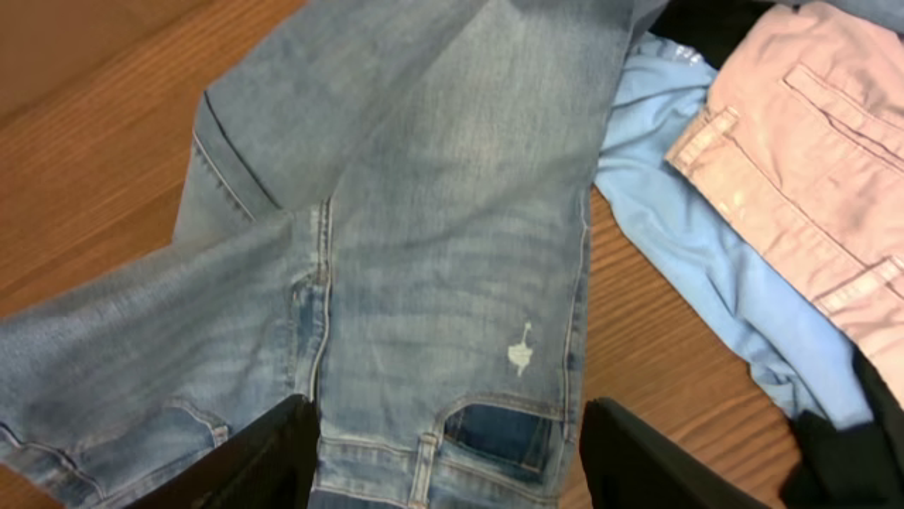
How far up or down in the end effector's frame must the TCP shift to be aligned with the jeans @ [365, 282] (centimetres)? Down: 11.0cm.
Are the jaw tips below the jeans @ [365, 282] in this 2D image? Yes.
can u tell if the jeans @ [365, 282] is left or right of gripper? Left.
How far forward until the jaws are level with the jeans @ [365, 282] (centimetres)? 26.7cm.
